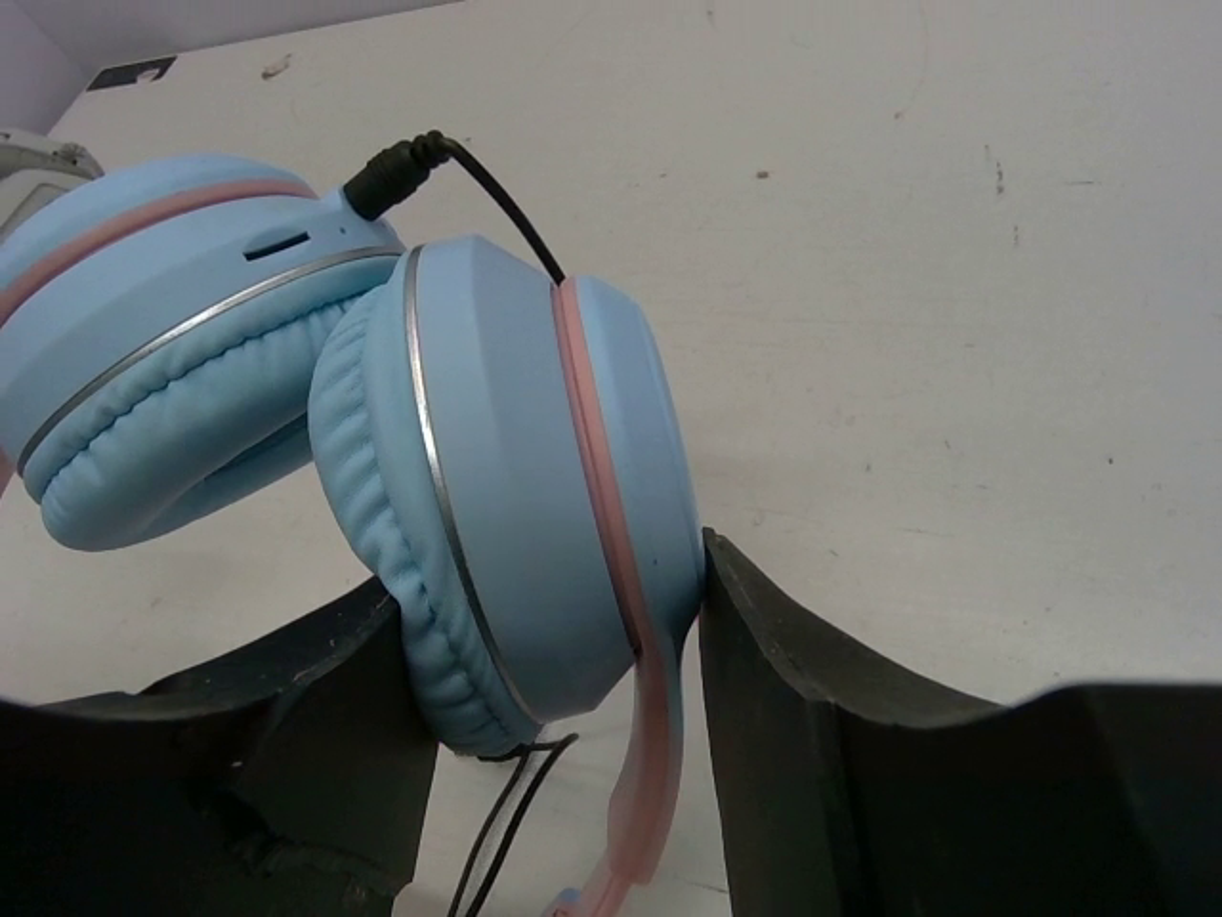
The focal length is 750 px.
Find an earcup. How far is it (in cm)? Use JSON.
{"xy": [371, 459], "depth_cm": 10.6}
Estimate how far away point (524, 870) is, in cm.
25.7
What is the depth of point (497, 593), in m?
0.104
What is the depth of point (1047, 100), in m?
0.353
